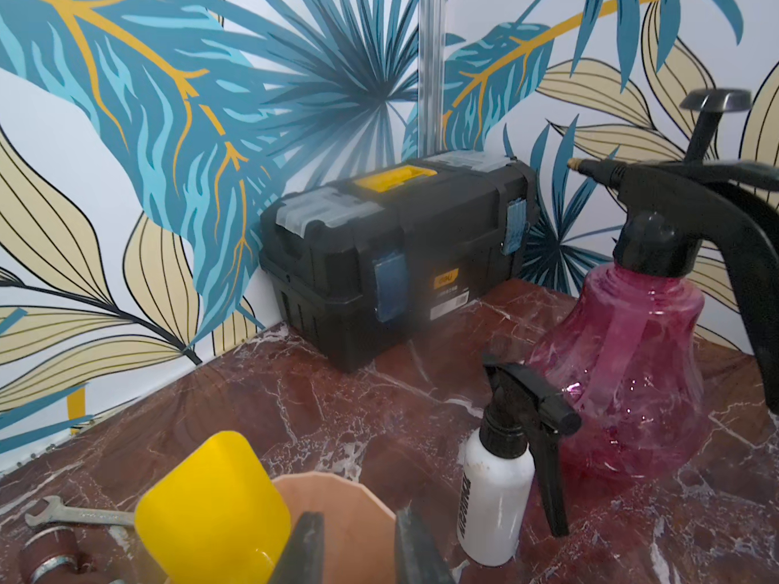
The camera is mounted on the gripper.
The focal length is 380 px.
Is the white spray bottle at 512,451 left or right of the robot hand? right
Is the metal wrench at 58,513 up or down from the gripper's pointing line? down
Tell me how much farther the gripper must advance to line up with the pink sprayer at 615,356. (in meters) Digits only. 0.202
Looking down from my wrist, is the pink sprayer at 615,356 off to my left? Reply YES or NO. NO
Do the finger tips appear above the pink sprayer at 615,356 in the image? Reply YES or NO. NO
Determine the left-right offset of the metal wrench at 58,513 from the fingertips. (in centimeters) left by 28.8
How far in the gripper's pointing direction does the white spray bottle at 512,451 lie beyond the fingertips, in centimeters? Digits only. 12.6
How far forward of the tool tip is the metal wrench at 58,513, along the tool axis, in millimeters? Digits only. 184
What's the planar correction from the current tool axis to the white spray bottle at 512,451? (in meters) right by 0.104, then down by 0.108
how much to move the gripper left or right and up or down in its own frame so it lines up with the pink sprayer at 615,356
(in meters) right by 0.212, then down by 0.087
